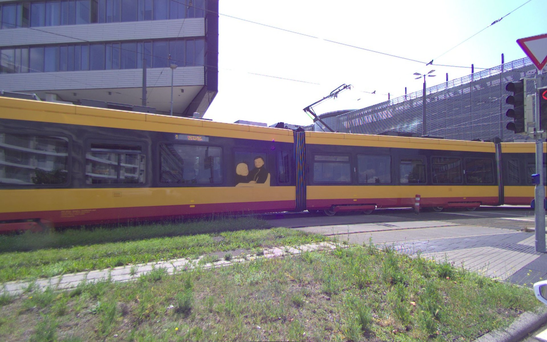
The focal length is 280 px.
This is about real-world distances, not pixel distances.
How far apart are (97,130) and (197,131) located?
8.77 ft

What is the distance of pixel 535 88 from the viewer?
559 cm

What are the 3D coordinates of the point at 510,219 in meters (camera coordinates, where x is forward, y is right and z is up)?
(9.81, 8.24, -1.58)

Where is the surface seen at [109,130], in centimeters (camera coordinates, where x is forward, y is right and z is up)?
(764, -453, 112)

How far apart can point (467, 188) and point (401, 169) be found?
3.92 meters

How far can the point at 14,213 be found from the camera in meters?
6.58

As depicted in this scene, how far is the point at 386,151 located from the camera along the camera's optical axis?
12.1 meters

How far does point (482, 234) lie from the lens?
7.15 metres

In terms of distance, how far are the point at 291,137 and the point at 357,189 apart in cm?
354

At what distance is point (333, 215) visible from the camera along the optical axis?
10.8 metres

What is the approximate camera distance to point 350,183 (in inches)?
455

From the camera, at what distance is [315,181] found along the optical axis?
1113 centimetres

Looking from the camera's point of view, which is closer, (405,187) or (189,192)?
(189,192)

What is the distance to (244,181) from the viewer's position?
9612 millimetres

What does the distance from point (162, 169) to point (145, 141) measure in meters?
0.90

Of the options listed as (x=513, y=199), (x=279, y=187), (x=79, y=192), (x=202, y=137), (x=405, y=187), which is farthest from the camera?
(x=513, y=199)

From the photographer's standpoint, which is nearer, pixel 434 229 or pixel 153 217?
pixel 434 229

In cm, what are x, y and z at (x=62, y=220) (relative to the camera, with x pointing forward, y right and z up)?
(740, -563, -121)

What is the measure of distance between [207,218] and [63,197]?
375cm

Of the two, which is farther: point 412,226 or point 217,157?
point 217,157

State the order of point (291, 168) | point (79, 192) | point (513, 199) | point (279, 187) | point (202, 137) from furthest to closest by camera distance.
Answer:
1. point (513, 199)
2. point (291, 168)
3. point (279, 187)
4. point (202, 137)
5. point (79, 192)

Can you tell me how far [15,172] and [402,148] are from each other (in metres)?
13.0

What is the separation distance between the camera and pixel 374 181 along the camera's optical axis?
11.9 m
